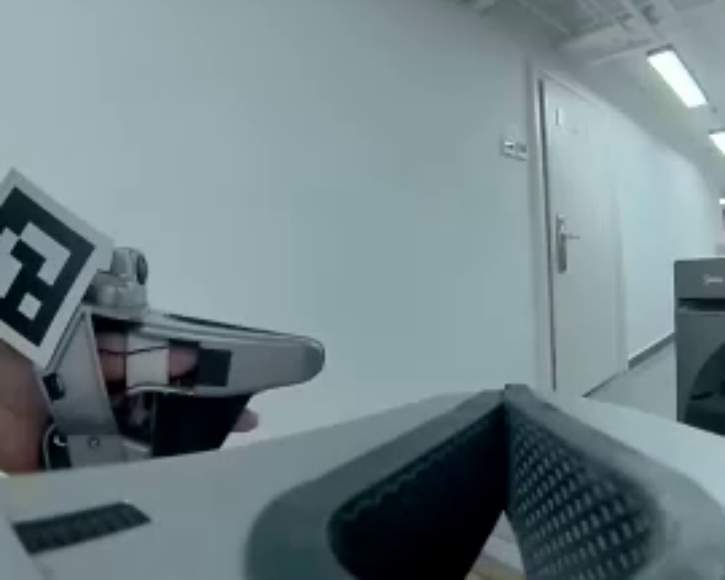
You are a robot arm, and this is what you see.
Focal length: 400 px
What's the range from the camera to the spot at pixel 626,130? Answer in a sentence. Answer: The depth of the spot at pixel 626,130 is 263 centimetres.
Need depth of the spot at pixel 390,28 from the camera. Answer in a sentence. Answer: Seen from the camera, the spot at pixel 390,28 lies at a depth of 150 centimetres.
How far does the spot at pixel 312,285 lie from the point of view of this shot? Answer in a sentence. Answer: The camera is separated from the spot at pixel 312,285 by 142 centimetres.
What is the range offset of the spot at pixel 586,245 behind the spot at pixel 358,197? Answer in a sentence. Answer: The spot at pixel 586,245 is farther from the camera than the spot at pixel 358,197 by 79 centimetres.
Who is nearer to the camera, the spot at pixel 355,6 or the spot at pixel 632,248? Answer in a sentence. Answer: The nearer to the camera, of the spot at pixel 355,6 and the spot at pixel 632,248, is the spot at pixel 355,6.
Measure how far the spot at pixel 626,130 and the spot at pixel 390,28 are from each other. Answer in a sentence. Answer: The distance separating the spot at pixel 626,130 and the spot at pixel 390,28 is roughly 235 centimetres.
